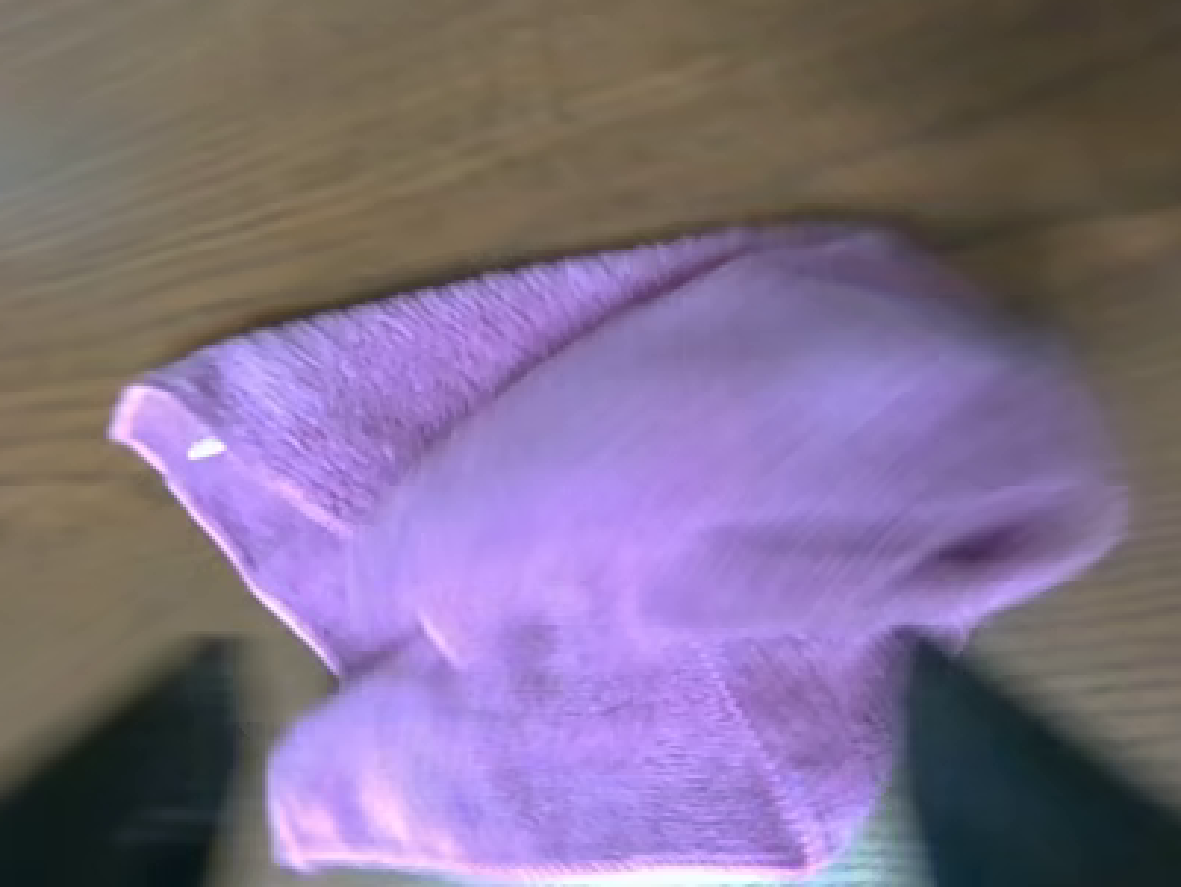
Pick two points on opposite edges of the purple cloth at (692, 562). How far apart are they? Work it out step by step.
Real size ≈ 22.4 cm
Endpoints: (317, 650), (1109, 465)
Apparent size = √((1109 − 317)² + (650 − 465)²) = 813 px
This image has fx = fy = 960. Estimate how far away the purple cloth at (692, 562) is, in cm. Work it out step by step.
Depth = focal length × real size ÷ apparent size = 960 × 22.4 ÷ 813 = 26.5 cm
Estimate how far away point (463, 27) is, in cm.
29.7
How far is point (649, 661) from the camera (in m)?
0.251
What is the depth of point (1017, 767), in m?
0.066
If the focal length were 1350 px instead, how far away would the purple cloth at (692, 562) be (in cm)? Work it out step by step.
Depth = focal length × real size ÷ apparent size = 1350 × 22.4 ÷ 813 = 37.2 cm
